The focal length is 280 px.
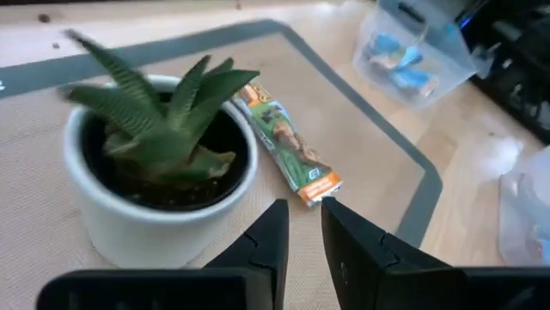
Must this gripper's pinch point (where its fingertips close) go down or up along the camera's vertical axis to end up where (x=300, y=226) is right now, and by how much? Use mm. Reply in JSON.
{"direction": "down", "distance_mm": 32}

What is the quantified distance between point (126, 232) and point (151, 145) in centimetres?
3.6

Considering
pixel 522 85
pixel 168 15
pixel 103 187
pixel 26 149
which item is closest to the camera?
pixel 103 187

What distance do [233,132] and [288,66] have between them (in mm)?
214

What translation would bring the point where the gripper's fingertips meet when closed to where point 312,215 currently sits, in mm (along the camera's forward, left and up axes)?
(107, -17, -26)

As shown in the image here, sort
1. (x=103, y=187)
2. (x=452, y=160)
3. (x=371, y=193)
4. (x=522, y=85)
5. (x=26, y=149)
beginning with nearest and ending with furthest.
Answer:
1. (x=103, y=187)
2. (x=26, y=149)
3. (x=371, y=193)
4. (x=452, y=160)
5. (x=522, y=85)

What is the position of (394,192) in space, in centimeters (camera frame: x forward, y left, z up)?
(27.6, -11.7, -3.5)

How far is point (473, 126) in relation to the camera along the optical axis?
18.10 inches

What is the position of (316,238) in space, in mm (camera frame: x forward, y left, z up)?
(206, -29, -59)

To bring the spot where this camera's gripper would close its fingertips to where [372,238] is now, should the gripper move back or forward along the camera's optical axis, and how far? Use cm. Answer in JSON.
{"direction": "back", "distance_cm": 3.9}

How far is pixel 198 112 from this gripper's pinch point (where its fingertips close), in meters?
0.056

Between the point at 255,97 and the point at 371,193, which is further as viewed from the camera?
the point at 371,193

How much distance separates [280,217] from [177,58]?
0.219 metres

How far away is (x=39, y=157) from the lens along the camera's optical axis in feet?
0.516

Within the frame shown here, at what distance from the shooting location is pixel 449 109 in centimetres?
45.8

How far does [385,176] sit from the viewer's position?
0.285 metres

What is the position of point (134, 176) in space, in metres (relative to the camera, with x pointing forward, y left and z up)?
(0.107, 0.055, -0.007)

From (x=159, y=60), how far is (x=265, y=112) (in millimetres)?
105

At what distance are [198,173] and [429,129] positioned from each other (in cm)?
37.2

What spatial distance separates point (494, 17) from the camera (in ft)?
2.667

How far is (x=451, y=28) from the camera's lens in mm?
447

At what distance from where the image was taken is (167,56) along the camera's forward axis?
24.8cm

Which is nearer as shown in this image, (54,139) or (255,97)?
(54,139)

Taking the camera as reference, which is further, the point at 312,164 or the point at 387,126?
the point at 387,126

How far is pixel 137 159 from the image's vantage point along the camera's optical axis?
0.101 meters

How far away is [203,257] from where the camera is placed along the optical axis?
163 mm

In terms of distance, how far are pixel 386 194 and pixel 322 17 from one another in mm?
321
